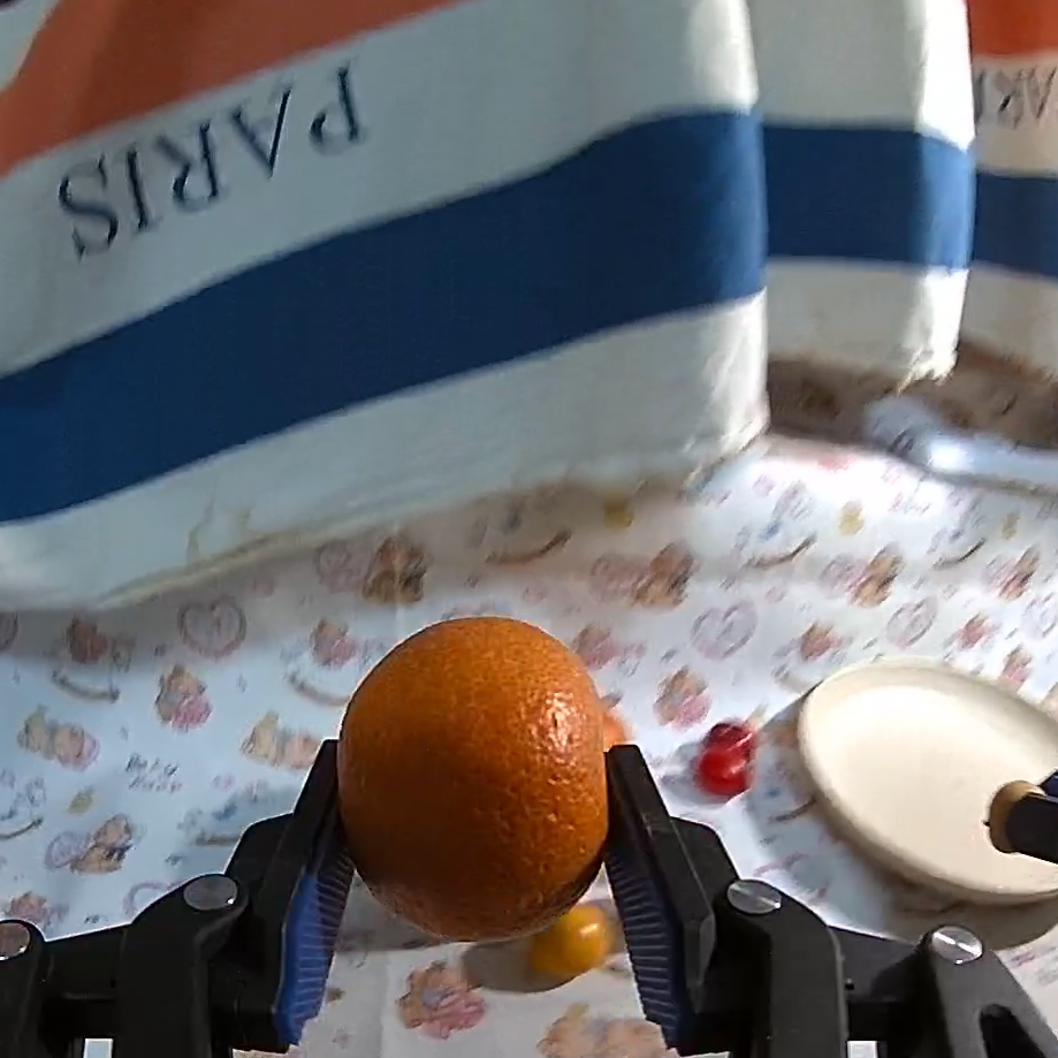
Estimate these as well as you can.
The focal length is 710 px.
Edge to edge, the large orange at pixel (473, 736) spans 4 cm.
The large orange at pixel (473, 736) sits 9 cm from the camera.
